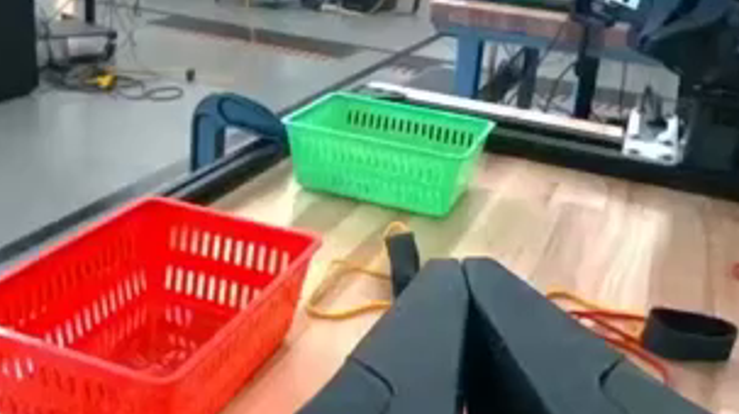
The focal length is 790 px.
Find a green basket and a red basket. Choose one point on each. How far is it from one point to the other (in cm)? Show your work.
Green basket: pixel (381, 152), depth: about 60.5 cm
Red basket: pixel (123, 334), depth: about 42.4 cm
Gap in the image plane: about 16.9 cm
Depth gap = 60.5 - 42.4 = 18.1 cm
Straight-line distance = sqrt(gap in the image plane^2 + depth gap^2) = sqrt(16.9^2 + 18.1^2) = 24.8 cm
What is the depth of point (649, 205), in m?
0.686
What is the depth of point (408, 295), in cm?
9.2
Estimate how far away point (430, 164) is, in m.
0.595
